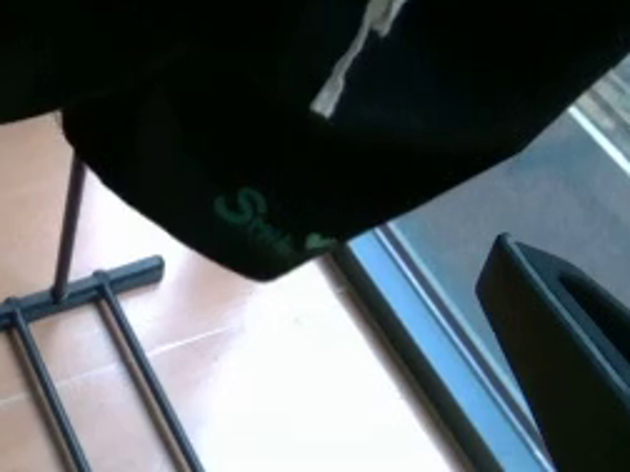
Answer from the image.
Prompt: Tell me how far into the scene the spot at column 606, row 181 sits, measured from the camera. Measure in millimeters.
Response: 1160 mm

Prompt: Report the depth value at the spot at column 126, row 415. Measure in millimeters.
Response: 1233 mm

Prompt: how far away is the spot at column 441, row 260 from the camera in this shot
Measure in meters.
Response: 1.477 m

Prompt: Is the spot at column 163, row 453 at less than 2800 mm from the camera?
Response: Yes

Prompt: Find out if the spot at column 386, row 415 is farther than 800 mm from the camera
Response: Yes

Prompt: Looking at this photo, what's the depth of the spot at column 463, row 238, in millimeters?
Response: 1413 mm

